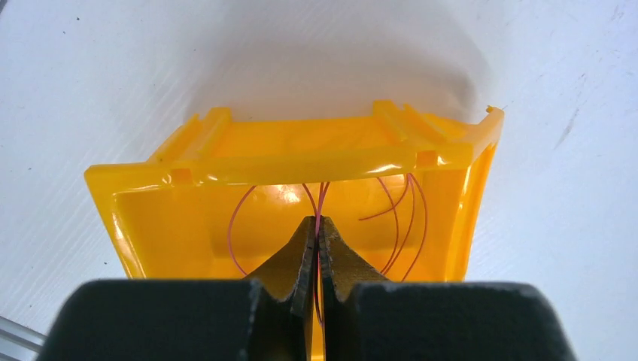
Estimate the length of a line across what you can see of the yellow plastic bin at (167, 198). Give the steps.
Physical size ≈ 17.7 cm
Edge pixels: (88, 187), (481, 191)
Size in pixels = sqrt((481 - 88)^2 + (191 - 187)^2) = 393 px
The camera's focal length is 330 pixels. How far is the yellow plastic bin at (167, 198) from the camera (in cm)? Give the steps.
Distance from the camera = focal length * physical size / size in pixels = 330 * 17.7 / 393 = 14.9 cm
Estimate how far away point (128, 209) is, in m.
0.131
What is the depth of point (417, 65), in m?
0.180
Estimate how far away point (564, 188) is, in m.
0.222
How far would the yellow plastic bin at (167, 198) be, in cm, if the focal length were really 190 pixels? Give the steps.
Distance from the camera = focal length * physical size / size in pixels = 190 * 17.7 / 393 = 8.6 cm
